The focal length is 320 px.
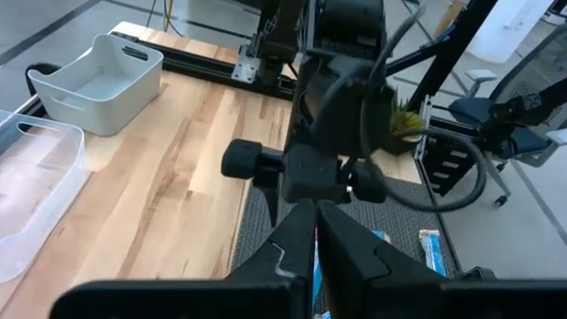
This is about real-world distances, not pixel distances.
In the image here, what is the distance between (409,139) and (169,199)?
0.493m

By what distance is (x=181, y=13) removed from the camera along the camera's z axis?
2853 mm

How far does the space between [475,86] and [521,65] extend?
0.954ft

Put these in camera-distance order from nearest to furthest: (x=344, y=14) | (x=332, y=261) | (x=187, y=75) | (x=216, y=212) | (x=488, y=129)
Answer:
(x=332, y=261) < (x=344, y=14) < (x=216, y=212) < (x=187, y=75) < (x=488, y=129)

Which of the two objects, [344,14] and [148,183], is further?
[148,183]

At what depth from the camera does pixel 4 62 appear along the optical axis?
5.997 feet

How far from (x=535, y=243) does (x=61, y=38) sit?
10.729 feet

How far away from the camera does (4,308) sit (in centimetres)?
33.7

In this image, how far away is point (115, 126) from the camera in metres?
0.535

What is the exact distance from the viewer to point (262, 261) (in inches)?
2.53

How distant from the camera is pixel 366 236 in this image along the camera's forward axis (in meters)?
0.076

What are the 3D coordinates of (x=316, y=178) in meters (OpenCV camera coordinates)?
(0.031, 0.017, 0.293)

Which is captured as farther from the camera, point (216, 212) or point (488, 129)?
point (488, 129)

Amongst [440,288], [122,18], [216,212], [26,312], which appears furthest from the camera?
[122,18]

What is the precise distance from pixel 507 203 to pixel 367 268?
8.093ft

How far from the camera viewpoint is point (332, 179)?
0.294m

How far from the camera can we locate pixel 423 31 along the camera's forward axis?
11.540 feet

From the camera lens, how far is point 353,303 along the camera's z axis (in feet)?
0.217

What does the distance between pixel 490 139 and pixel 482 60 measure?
3549 millimetres

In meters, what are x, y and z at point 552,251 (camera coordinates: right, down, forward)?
(1.578, 0.538, 1.819)

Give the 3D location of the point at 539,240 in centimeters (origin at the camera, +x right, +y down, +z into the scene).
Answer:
(152.7, 48.4, 185.3)

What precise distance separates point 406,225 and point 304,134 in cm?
34.4
